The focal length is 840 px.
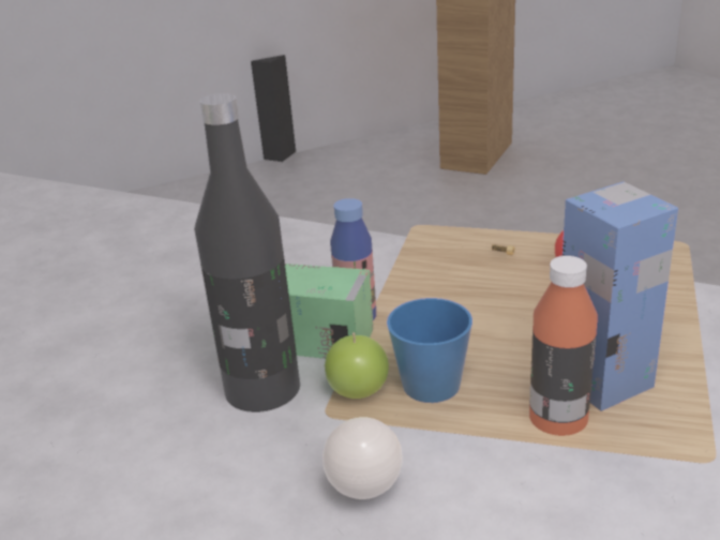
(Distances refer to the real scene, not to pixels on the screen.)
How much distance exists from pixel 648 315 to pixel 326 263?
1.446 ft

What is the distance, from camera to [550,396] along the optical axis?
2.435 ft

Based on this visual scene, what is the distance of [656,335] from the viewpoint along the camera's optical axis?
774 mm

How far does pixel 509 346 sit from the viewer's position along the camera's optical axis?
885 millimetres

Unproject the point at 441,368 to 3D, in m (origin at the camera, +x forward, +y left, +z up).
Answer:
(0.785, -0.077, -0.092)

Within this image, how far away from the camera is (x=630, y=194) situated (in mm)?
740

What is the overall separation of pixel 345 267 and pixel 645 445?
0.353m

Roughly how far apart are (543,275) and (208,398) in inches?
16.61

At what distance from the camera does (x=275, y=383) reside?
81.1cm

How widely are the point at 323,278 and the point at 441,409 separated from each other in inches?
7.45

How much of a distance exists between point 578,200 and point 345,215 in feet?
0.830

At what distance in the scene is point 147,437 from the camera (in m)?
0.801

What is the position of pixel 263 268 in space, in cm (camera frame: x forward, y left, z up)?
(75.0, 8.6, 0.1)

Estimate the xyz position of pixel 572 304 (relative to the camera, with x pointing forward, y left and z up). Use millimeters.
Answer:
(701, -178, -29)

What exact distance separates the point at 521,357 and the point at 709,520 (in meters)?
0.259

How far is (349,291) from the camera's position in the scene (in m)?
0.856

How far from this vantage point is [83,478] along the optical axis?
2.490 feet

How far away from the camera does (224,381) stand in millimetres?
825
